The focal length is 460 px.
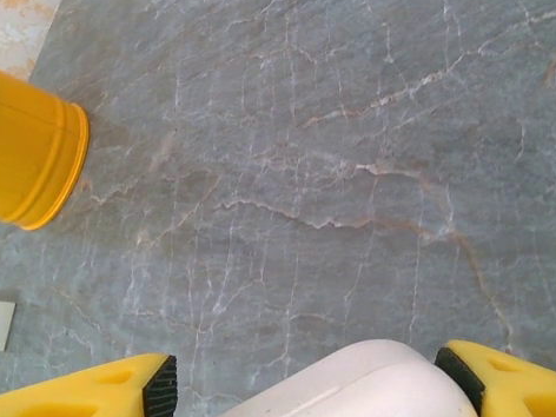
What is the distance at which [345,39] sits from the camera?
18.3 cm

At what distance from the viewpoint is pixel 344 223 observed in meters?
0.159

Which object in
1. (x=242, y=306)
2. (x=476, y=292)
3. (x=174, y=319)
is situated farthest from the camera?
(x=174, y=319)

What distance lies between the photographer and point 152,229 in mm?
229

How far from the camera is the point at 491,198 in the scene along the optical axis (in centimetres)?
13.0

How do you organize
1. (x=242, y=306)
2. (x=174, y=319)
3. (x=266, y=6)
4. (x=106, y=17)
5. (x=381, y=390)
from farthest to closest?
(x=106, y=17) → (x=266, y=6) → (x=174, y=319) → (x=242, y=306) → (x=381, y=390)

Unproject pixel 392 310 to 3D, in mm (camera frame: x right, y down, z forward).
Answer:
(35, 31, 140)

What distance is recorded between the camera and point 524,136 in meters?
0.129

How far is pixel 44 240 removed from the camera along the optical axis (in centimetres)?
30.0

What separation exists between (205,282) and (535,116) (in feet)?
0.443

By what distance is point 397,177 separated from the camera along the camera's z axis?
151mm

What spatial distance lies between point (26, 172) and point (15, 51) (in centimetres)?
26.3

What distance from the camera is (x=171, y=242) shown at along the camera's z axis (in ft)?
0.710

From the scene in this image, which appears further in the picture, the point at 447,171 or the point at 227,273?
the point at 227,273

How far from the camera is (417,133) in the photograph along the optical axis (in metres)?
0.151

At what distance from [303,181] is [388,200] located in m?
0.037

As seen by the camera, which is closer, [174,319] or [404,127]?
[404,127]

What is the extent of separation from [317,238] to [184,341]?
0.074 metres

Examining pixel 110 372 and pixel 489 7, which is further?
pixel 489 7

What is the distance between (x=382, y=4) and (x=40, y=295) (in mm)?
248

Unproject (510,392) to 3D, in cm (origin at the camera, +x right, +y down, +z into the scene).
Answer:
(3.4, 2.7, 6.7)

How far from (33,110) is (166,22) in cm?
9.4

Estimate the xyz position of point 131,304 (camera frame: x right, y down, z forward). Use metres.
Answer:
(-0.070, 0.046, 0.222)
